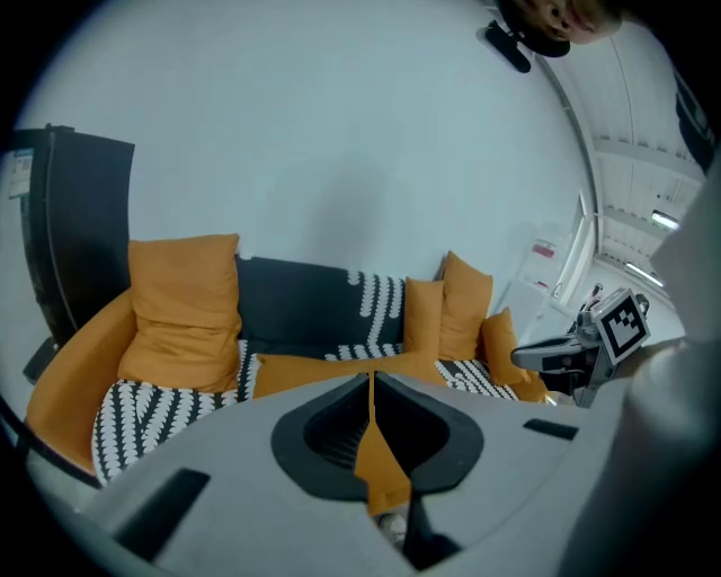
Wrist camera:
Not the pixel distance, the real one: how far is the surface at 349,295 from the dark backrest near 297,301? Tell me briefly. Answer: Roughly 0.188 m.
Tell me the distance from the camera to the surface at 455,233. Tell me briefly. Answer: It's about 0.742 m away.
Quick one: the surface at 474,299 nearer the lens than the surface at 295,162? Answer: Nope
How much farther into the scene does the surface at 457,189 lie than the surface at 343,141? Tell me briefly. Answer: Roughly 0.190 m farther from the camera.
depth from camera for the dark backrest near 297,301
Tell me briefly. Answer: It's roughly 0.565 m from the lens.
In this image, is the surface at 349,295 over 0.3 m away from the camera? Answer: Yep
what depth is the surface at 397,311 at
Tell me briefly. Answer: Close to 0.714 m.
